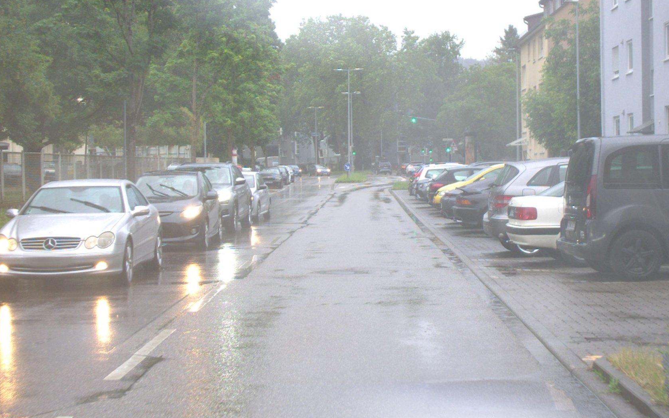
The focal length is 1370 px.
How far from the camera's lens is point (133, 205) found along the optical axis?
1803 cm

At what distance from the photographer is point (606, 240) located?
54.6ft

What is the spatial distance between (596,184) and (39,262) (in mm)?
6942

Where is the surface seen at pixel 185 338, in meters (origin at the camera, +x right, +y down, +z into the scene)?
(-1.26, 1.09, 11.62)

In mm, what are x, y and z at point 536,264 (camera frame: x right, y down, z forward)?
(2783, 754, 18947)

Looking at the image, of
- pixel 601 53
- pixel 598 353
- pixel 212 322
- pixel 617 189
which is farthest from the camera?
pixel 601 53

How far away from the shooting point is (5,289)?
56.7 ft

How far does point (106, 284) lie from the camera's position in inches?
676

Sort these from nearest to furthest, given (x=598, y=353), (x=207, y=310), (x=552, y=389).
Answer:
1. (x=552, y=389)
2. (x=598, y=353)
3. (x=207, y=310)

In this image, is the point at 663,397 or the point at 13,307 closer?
the point at 663,397

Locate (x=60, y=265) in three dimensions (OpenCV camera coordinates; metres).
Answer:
(-3.41, 0.70, 17.02)

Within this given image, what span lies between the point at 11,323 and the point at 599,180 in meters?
7.48

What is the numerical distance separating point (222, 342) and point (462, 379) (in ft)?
8.55

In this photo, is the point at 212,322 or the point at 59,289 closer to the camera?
the point at 212,322

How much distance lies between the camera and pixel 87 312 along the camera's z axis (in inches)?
669

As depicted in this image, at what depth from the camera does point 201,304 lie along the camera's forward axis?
14210mm

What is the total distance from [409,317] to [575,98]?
2082 inches

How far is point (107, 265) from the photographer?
55.9ft

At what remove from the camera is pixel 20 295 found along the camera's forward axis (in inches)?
688

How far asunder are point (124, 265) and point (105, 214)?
84 centimetres

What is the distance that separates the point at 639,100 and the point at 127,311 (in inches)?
1506

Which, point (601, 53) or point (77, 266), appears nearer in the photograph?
point (77, 266)

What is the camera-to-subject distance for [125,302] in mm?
17118
